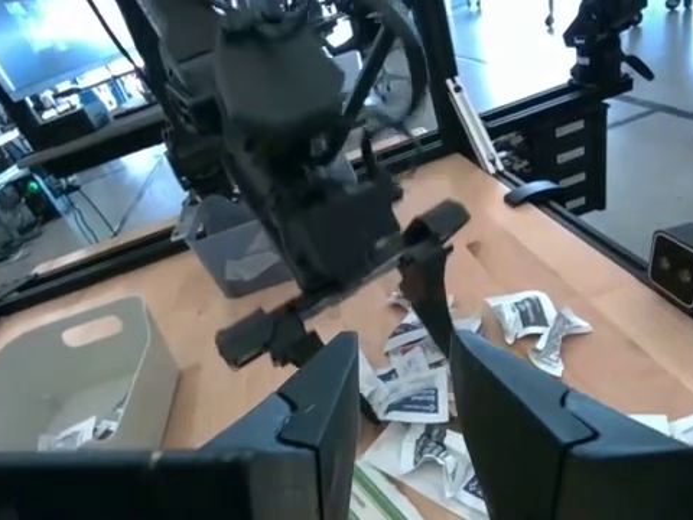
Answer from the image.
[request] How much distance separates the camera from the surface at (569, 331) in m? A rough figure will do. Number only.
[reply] 0.32
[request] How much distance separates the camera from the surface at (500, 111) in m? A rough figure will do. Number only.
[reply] 0.72
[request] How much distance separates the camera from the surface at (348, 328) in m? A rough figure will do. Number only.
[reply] 0.41
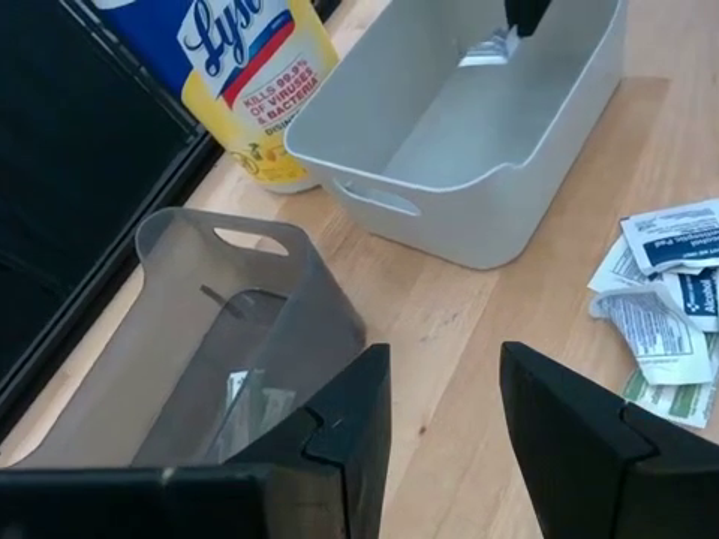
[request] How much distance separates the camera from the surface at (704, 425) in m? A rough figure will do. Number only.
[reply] 0.18
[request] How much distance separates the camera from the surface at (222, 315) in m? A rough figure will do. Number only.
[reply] 0.35
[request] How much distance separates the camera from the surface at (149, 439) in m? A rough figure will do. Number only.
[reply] 0.32
